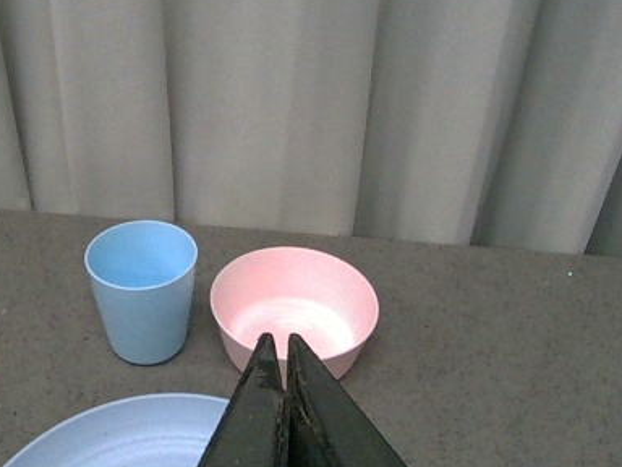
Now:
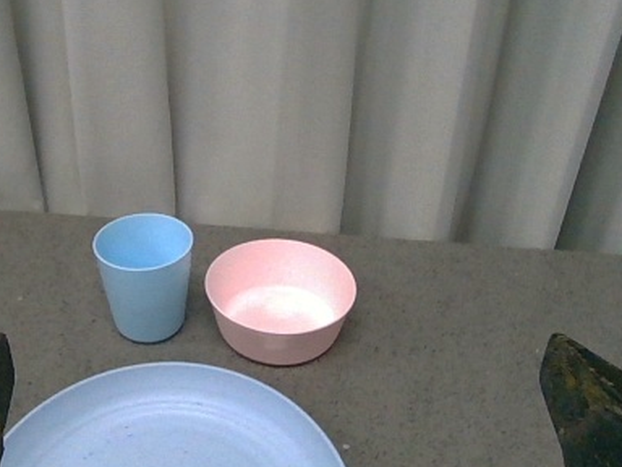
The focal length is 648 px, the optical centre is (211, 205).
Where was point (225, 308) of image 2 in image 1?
[232, 325]
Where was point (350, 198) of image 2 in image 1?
[364, 197]
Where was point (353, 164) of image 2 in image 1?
[369, 161]
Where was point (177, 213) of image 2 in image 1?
[176, 213]
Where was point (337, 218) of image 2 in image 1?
[350, 219]
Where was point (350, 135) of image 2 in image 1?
[366, 130]
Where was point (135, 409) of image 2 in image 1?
[133, 447]
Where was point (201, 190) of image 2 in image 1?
[202, 188]
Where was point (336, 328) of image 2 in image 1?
[356, 351]
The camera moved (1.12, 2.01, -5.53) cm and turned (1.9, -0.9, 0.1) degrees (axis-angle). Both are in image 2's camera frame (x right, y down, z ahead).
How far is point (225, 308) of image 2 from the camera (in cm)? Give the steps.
Match in image 1: (232, 325)
Lens distortion: small
With the camera's turn undone = (232, 325) rotated by (-1.9, 0.9, -0.1) degrees = (243, 347)
Disparity in y = 347 − 308 = 39 px
Pixels from centre = 347 − 205 = 142 px
Depth = (focal length × move down − pixels from centre × move ahead) ÷ disparity = (648 × 2.01 − 142 × (-5.53)) ÷ 39 = (1302.48 − (-785.26)) ÷ 39 = 2087.74 ÷ 39 = 53.5 cm
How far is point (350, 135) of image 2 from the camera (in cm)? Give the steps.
Match in image 1: (366, 130)
Lens distortion: small
With the camera's turn undone = (366, 130) rotated by (-1.9, 0.9, -0.1) degrees = (376, 151)
Disparity in x = 376 − 350 = 26 px
Pixels from centre = 376 − 211 = 165 px
Depth = (focal length × move right − pixels from centre × move ahead) ÷ disparity = (648 × 1.12 − 165 × (-5.53)) ÷ 26 = (725.76 − (-912.45)) ÷ 26 = 1638.21 ÷ 26 = 63.0 cm
